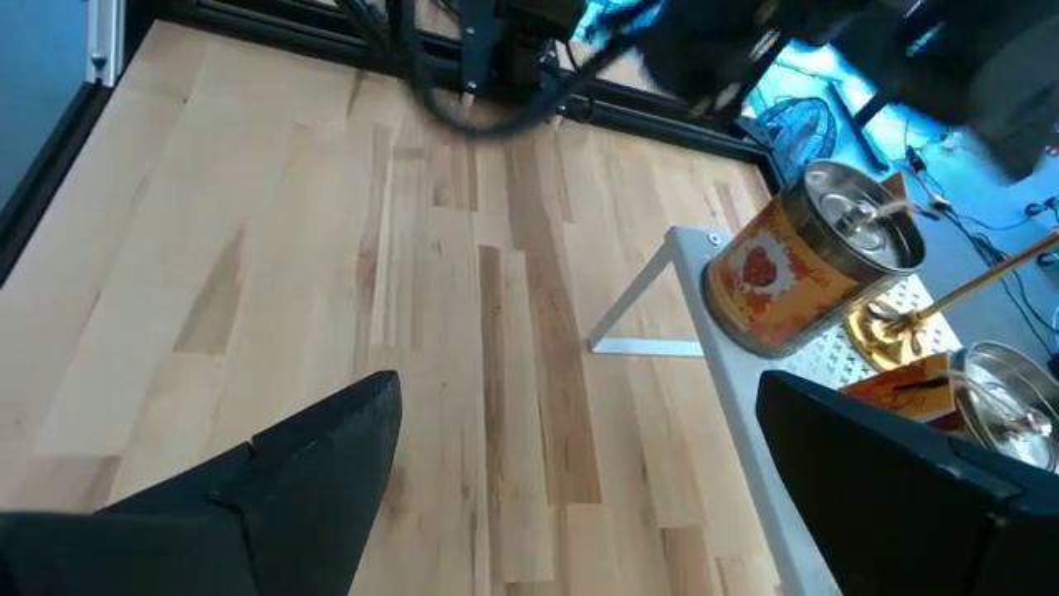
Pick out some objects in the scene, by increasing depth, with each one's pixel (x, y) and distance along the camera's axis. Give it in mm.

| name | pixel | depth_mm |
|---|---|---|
| orange tin can | [819, 247] | 262 |
| brass candlestick | [886, 336] | 361 |
| black fan | [803, 131] | 1685 |

